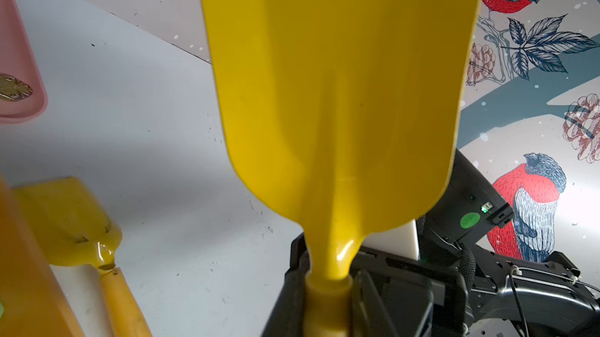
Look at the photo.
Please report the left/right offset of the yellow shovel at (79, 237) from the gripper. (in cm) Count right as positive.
-22
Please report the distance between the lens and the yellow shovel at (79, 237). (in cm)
23
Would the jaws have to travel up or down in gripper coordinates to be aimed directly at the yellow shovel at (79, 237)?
down
